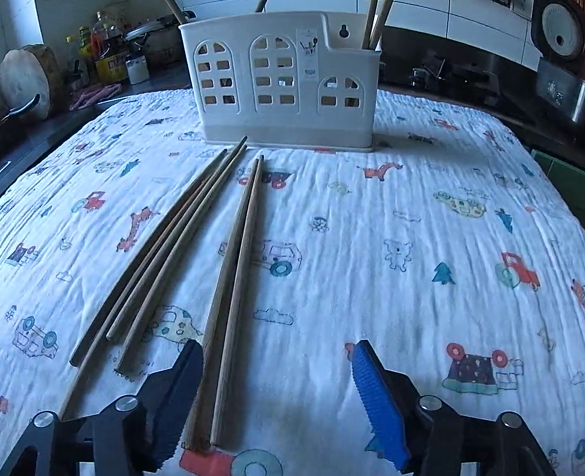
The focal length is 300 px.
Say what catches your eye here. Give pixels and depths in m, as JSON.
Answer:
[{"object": "printed cloth", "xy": [422, 241], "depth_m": 0.198}, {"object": "white holder", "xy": [283, 80], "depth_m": 0.256}]

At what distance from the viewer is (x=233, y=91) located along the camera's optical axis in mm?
274

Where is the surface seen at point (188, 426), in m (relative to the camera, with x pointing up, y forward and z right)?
(-0.086, 0.112, -0.047)

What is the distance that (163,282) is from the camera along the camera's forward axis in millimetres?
172

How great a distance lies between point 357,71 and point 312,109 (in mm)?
59

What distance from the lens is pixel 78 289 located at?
0.567ft

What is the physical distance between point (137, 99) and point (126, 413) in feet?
2.122

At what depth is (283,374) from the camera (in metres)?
0.133

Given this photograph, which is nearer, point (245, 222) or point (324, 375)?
point (324, 375)

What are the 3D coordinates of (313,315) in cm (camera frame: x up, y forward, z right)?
(-4.1, 15.8, 1.1)

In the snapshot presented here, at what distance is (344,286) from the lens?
0.562 feet

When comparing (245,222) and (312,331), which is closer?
(312,331)

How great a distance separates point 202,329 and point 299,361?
5.5 cm

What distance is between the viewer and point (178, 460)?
100 millimetres

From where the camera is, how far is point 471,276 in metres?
0.173

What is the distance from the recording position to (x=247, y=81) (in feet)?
0.861

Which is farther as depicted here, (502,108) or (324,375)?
(502,108)

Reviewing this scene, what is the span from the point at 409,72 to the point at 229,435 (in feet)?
2.903
